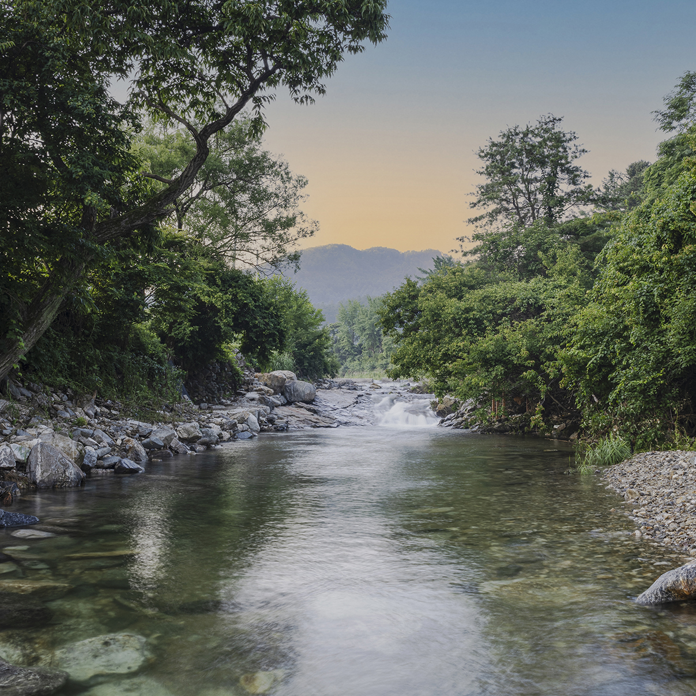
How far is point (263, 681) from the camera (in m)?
3.518
